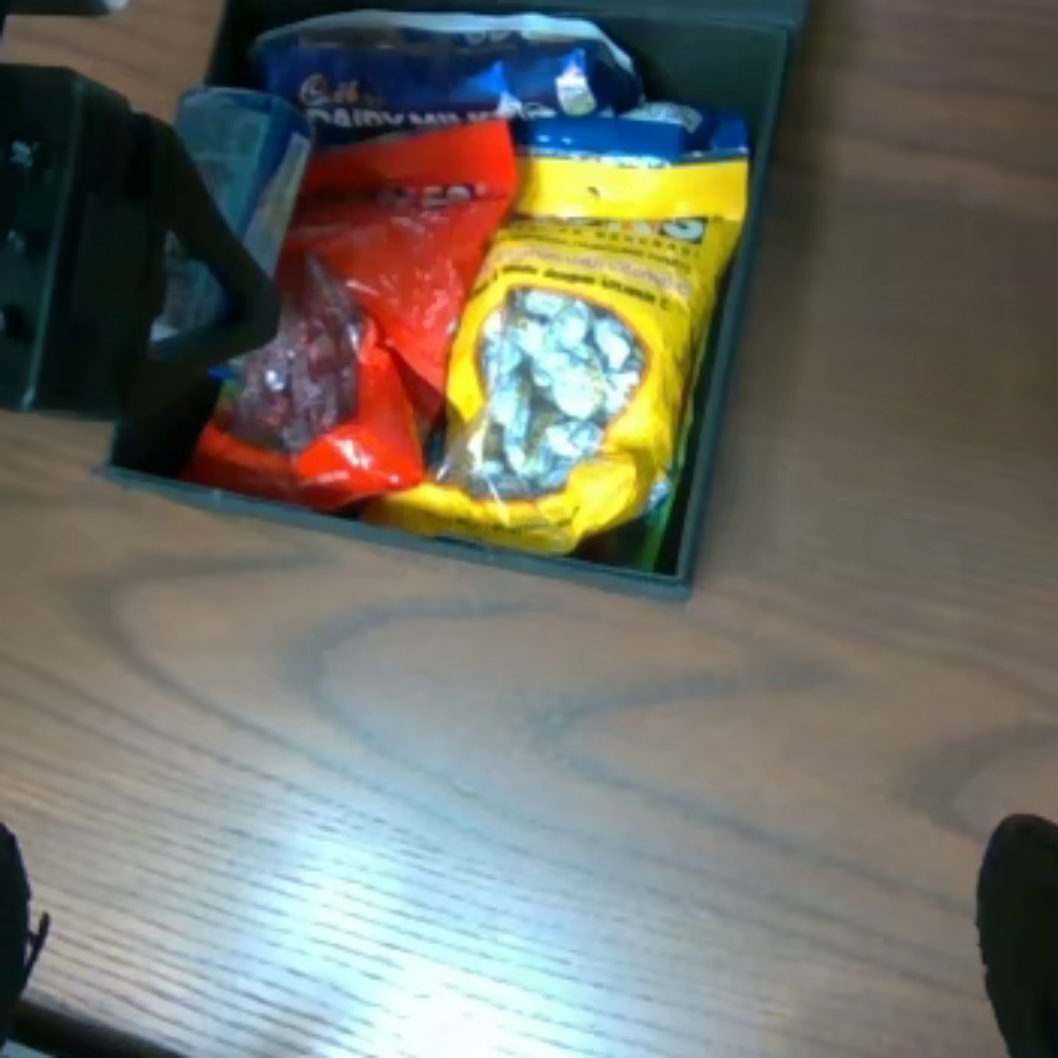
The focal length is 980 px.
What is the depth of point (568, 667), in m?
0.370
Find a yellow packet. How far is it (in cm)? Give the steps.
Location: (595, 290)
Edges: (496, 542), (661, 166)
Apparent span = √((661 - 496)² + (542 - 166)²) = 411 px
Physical span ≈ 14.1 cm
Distance from the camera = focal length × physical span / apparent span = 980 × 14.1 / 411 = 33.6 cm
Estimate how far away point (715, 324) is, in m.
0.339
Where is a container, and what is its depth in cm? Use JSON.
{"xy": [688, 49], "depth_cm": 31.9}
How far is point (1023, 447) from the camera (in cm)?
35.1
